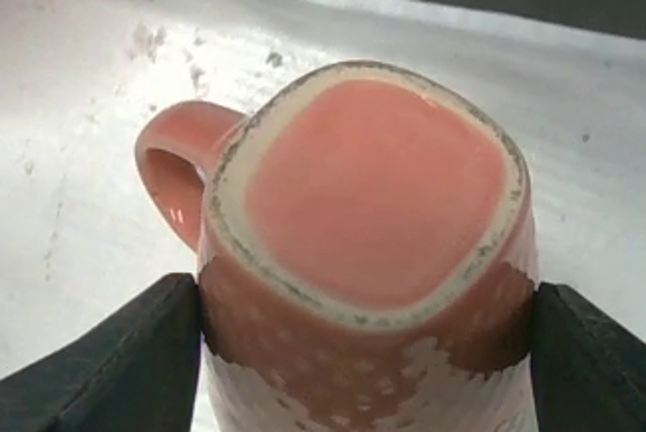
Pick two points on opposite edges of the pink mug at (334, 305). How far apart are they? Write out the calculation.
Actual span ≈ 5.1 cm
Endpoints: (207, 346), (533, 243)
Span in pixels = sqrt((533 - 207)^2 + (346 - 243)^2) = 342 px
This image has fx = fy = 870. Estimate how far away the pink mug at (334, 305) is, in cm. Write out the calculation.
Depth = focal length * actual span / span in pixels = 870 * 5.1 / 342 = 13.0 cm
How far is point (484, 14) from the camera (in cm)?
22.2
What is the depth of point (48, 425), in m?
0.083
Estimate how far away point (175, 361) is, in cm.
12.4
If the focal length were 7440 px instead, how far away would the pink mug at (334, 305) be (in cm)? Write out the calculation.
Depth = focal length * actual span / span in pixels = 7440 * 5.1 / 342 = 110.9 cm
